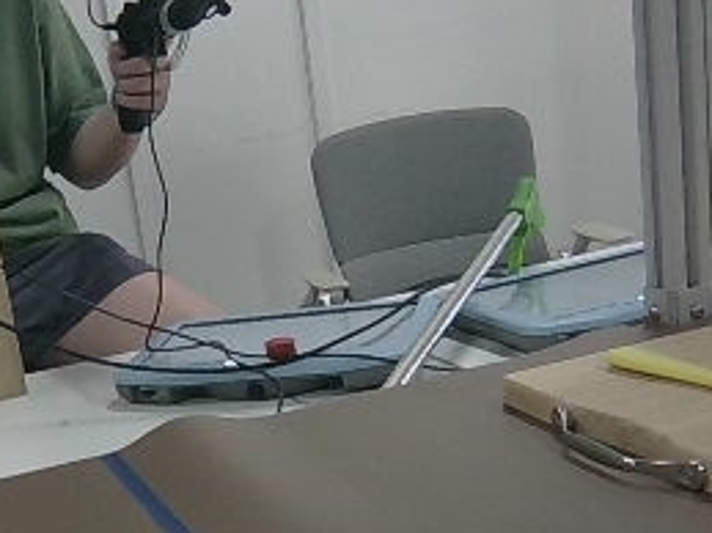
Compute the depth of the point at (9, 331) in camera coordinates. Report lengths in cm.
122.5cm.
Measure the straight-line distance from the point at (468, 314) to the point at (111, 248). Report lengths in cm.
56.0cm.
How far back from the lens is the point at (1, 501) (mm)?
661mm.
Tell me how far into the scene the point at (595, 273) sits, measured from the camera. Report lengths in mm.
1393mm.
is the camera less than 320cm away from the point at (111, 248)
Yes.
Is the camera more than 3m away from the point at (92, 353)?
No.
